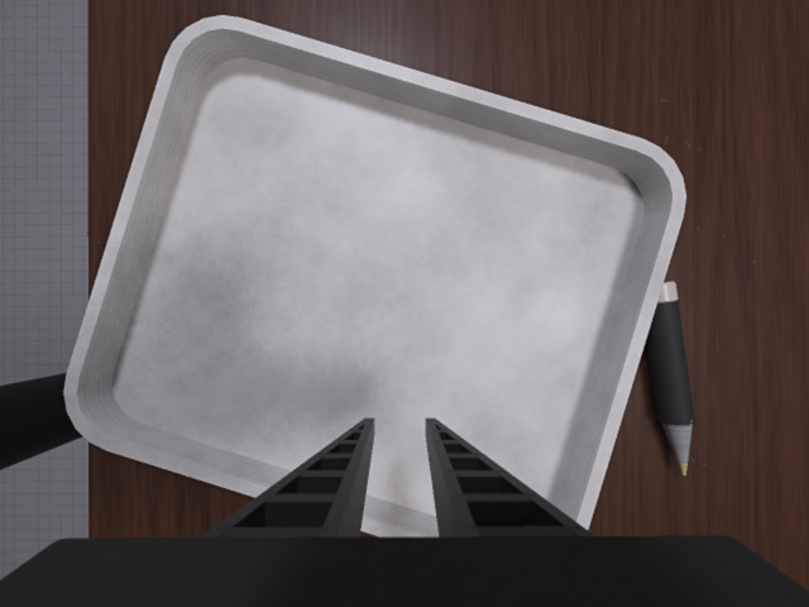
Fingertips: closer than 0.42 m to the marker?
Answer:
Yes
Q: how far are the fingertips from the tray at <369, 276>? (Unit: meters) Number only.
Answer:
0.103
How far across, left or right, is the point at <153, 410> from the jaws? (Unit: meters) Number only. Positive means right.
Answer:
-0.157
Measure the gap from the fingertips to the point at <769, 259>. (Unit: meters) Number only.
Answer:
0.259
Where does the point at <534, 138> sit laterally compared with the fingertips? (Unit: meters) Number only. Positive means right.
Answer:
+0.083
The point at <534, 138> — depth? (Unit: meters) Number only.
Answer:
0.219
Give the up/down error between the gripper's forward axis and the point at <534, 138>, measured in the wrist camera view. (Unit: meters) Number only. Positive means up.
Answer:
+0.154
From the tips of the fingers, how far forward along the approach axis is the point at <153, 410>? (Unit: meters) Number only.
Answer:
0.075
